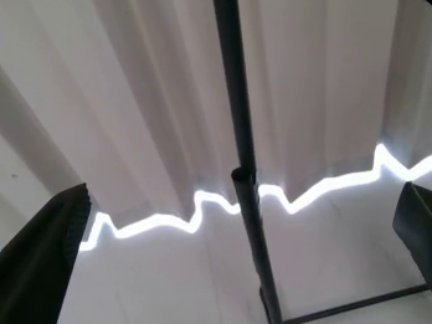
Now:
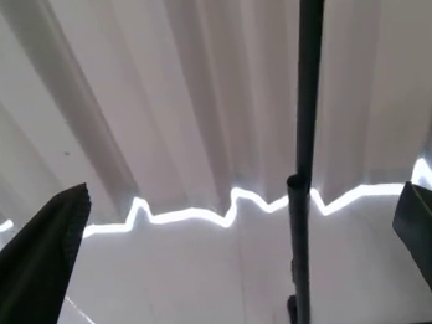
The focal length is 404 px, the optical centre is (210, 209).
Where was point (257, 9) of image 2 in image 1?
[191, 6]
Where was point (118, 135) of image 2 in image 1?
[68, 148]
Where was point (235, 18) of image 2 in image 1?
[170, 17]
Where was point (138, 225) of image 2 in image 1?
[103, 241]
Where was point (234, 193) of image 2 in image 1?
[197, 196]
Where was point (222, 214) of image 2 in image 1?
[187, 219]
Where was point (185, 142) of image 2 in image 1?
[138, 146]
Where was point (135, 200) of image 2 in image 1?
[98, 215]
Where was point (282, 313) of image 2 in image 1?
[256, 304]
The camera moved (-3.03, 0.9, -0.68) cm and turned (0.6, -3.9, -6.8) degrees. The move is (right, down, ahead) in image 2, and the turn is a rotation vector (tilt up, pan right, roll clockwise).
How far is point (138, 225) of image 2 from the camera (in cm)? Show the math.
Same point in image 1: (103, 241)
Lens distortion: small
With the camera's turn undone = (103, 241) rotated by (-0.6, 3.9, 6.8) degrees = (129, 234)
Parallax in x = 129 - 138 = -9 px, too small to triangulate
Estimated depth ~ 129.8 cm
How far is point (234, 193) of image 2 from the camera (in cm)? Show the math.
Same point in image 1: (197, 196)
Lens distortion: small
With the camera's turn undone = (197, 196) rotated by (-0.6, 3.9, 6.8) degrees = (226, 200)
Parallax in x = 226 - 234 = -8 px, too small to triangulate
Estimated depth ~ 125.9 cm
